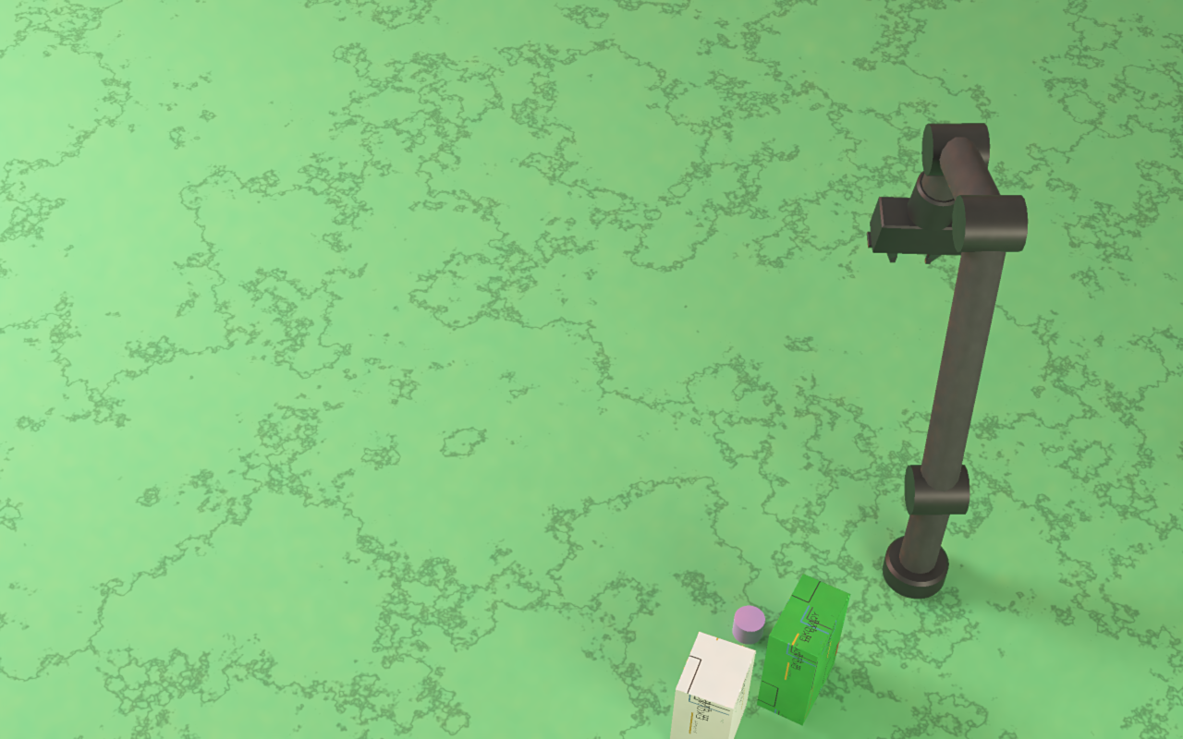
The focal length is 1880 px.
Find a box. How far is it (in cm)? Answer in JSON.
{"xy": [712, 690], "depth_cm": 207.6}
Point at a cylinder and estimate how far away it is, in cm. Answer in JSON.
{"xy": [749, 624], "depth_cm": 224.2}
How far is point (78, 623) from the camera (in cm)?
225.1
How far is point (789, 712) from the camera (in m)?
2.180
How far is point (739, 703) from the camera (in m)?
2.115
